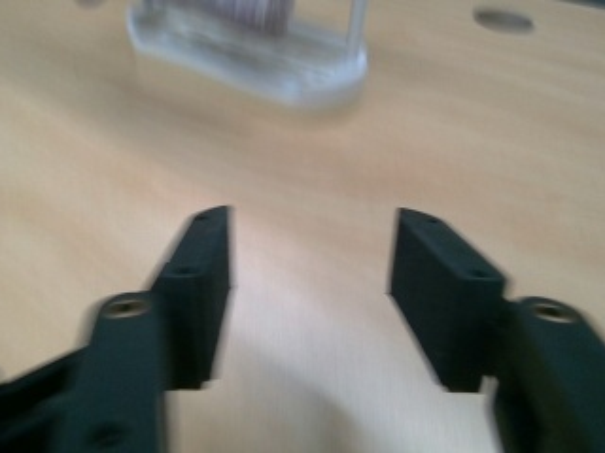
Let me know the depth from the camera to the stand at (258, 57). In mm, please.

About 265 millimeters.

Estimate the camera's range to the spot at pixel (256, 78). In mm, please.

About 248 millimeters.

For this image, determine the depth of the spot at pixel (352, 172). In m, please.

About 0.213 meters.

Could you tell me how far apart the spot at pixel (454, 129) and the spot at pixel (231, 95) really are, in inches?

About 5.3 inches.

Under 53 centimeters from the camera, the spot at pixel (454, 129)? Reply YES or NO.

YES.

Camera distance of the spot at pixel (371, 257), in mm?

About 178 millimeters.

